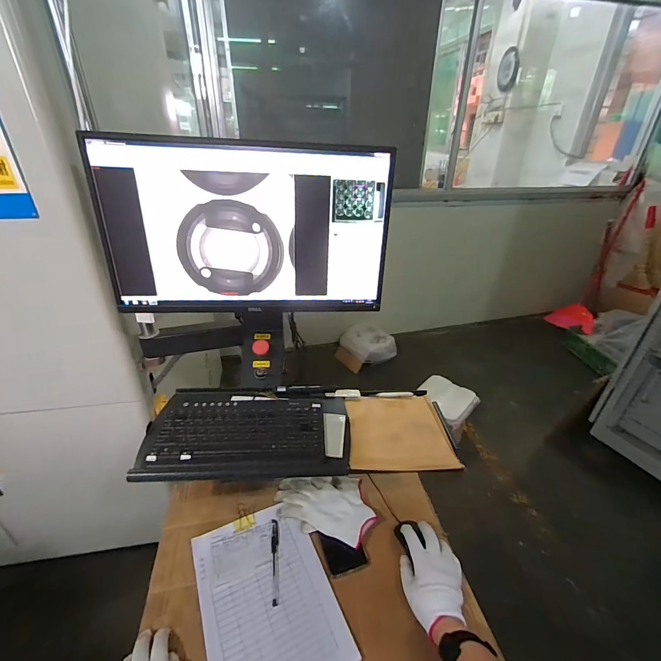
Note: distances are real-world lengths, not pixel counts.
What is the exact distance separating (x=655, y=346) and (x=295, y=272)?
143.3 centimetres

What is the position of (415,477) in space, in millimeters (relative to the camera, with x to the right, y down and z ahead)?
(194, 335, 776)

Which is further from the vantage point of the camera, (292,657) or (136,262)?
(136,262)

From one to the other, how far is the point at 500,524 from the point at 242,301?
1.540 m

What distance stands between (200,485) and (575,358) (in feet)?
7.490

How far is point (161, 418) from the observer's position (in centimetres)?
67.2

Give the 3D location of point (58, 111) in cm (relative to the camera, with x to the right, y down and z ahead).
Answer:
(-48.6, -39.1, 60.7)

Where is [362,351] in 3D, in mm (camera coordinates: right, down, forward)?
(207, 138, 2206)

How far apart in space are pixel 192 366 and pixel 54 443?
1.878ft

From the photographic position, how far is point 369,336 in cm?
223.0

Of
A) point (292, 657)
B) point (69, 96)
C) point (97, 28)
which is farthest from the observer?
point (97, 28)

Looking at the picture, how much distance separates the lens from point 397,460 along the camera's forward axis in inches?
24.69

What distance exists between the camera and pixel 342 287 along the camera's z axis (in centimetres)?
73.1

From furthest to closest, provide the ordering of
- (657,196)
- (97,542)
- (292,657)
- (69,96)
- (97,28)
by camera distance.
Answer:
1. (657,196)
2. (97,542)
3. (97,28)
4. (69,96)
5. (292,657)

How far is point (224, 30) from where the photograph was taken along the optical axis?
155.9 centimetres

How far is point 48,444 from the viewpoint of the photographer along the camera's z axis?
3.464 feet

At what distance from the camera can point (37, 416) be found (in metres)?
1.010

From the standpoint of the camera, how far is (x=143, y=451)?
60.6 cm

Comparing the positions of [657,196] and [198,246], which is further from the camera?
[657,196]

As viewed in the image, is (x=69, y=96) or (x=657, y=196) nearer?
(x=69, y=96)

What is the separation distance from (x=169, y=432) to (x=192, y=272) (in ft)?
1.025

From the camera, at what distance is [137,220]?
0.626 meters

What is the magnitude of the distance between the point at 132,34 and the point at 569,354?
2607 millimetres
